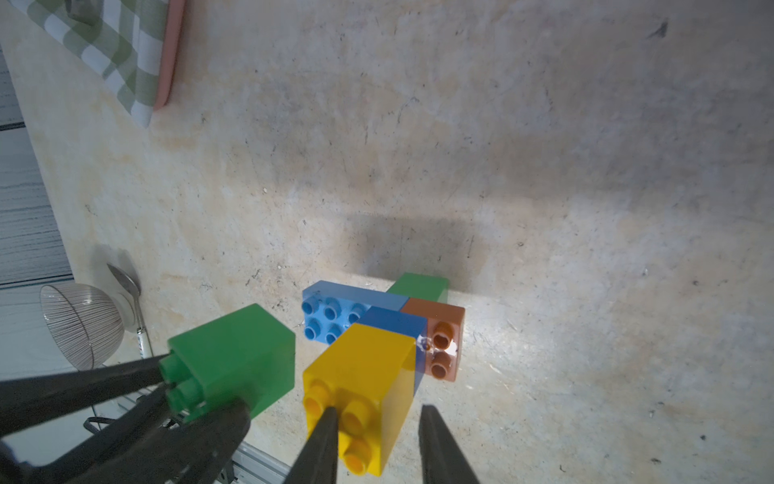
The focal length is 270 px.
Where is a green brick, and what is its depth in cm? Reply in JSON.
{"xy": [428, 288], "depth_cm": 17.6}
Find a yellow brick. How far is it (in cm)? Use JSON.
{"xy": [358, 378], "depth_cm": 9.5}
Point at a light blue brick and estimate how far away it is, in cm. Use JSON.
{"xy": [334, 305], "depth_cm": 15.9}
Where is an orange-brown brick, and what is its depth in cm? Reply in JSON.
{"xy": [444, 316], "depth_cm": 13.8}
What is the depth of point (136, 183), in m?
0.321
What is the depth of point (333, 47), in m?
0.182
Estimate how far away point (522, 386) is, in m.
0.187
